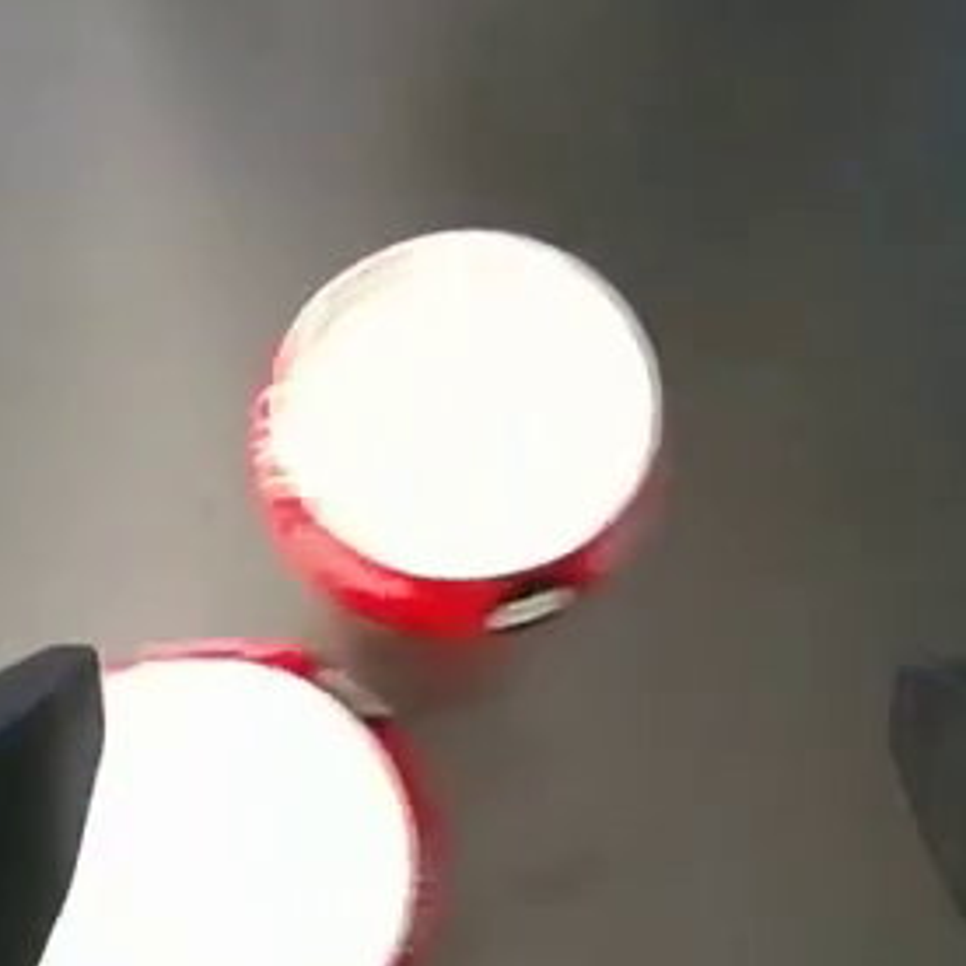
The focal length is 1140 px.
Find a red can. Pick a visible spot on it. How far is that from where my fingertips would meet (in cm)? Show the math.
Where the fingertips would meet: pixel (527, 694), depth ~ 11.0 cm
Red can: pixel (456, 425), depth ~ 16.8 cm
Ahead = object depth - fingertip depth = 16.8 - 11.0 = 5.8 cm
Right of the fingertips ~ -0.5 cm
Down from the fingertips ~ -2.9 cm
Total distance = sqrt(ahead**2 + right**2 + down**2) = sqrt(5.8**2 + (-0.5)**2 + (-2.9)**2) = 6.5 cm
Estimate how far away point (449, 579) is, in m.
0.163
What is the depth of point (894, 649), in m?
0.287
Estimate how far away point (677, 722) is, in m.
0.279
